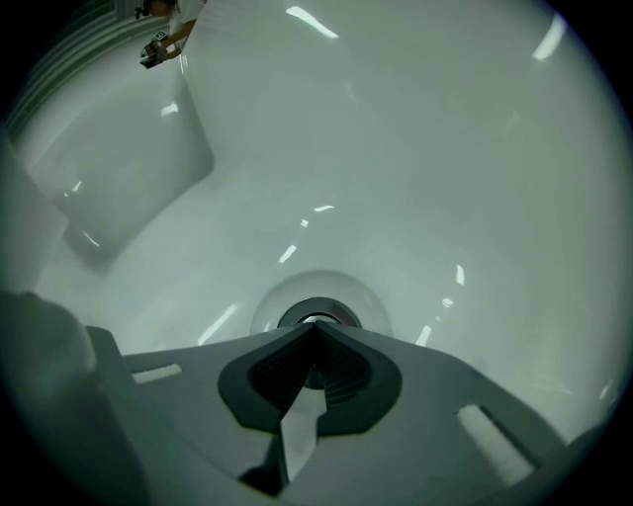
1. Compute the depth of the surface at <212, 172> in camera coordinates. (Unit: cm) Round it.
33 cm
